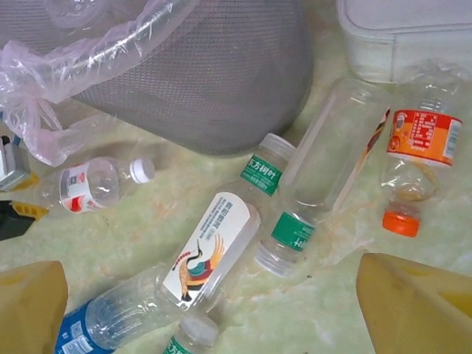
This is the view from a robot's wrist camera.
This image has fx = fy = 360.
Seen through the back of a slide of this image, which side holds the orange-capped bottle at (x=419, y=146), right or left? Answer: Left.
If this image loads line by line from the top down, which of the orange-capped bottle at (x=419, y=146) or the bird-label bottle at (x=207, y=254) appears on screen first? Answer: The orange-capped bottle.
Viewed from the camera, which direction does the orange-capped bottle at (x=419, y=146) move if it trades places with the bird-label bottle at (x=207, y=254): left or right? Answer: Left.
